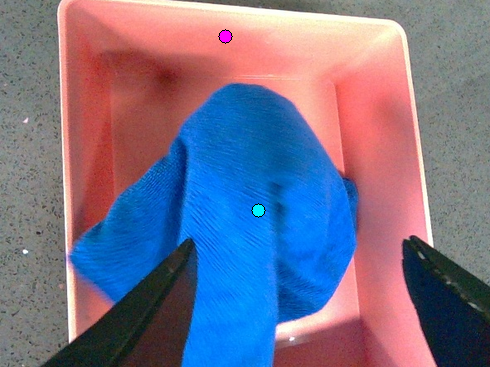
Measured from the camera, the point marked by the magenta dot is 252 mm away.
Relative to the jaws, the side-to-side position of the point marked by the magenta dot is 40 mm left.
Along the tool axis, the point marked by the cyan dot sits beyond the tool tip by 78 mm.
